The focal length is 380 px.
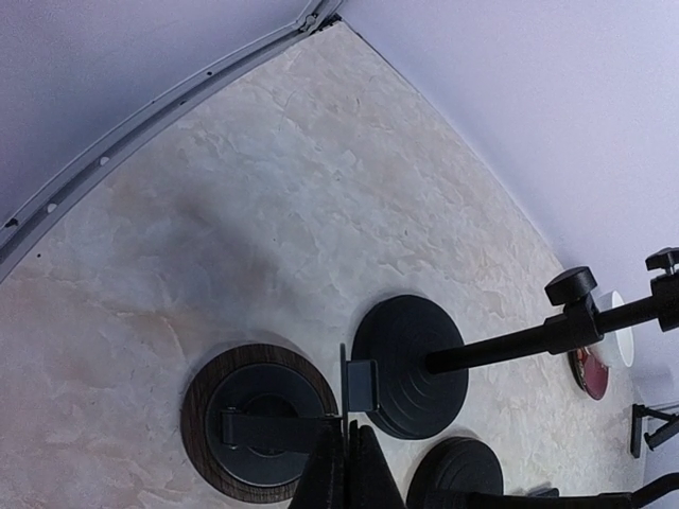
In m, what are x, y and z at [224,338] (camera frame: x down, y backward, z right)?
(0.048, -0.207, -0.067)

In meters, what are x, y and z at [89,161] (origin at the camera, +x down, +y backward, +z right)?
(-0.069, -0.229, -0.186)

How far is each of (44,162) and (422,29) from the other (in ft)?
1.439

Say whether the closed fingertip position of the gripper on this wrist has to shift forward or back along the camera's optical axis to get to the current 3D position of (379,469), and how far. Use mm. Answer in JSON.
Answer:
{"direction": "back", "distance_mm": 24}

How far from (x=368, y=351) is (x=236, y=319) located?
0.303ft

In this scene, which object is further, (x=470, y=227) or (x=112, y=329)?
(x=470, y=227)

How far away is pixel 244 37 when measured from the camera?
1.104ft

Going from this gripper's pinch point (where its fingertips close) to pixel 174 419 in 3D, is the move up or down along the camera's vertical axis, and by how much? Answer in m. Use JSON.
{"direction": "down", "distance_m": 0.037}

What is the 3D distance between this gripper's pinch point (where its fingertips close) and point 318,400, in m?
0.128

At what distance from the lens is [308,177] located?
0.286 meters

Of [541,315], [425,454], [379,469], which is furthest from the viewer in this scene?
[541,315]

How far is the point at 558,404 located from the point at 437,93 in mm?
442

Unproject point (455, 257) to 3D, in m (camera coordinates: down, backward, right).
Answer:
(0.002, -0.361, 0.114)

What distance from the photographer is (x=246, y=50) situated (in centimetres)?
35.1

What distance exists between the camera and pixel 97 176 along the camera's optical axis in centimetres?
19.8

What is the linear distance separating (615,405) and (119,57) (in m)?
0.847

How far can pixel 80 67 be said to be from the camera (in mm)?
156

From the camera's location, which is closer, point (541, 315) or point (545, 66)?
point (545, 66)

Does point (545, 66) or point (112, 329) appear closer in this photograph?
point (112, 329)

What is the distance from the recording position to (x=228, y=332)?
0.209 m

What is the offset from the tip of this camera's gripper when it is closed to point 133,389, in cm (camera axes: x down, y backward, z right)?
(2.0, -7.2, -10.9)

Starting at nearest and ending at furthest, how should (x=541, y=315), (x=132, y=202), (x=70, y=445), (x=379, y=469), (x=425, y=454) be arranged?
(x=379, y=469) → (x=70, y=445) → (x=132, y=202) → (x=425, y=454) → (x=541, y=315)

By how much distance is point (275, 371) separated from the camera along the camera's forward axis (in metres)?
0.206

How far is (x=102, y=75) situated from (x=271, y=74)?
0.156 meters

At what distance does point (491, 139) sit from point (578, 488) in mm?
514

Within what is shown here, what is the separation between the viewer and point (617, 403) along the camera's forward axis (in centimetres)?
54.3

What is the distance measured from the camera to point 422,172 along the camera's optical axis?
379 mm
